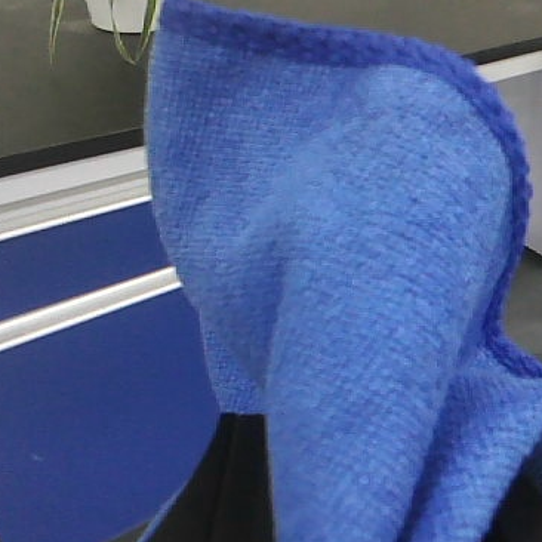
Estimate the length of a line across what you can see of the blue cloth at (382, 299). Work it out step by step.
Actual size ≈ 5.4 cm
Endpoints: (207, 352), (519, 258)
Size in the image = sqrt((519 - 207)^2 + (352 - 258)^2) = 326 px
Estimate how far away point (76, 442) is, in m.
1.047
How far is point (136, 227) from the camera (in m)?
0.945
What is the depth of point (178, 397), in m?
1.125
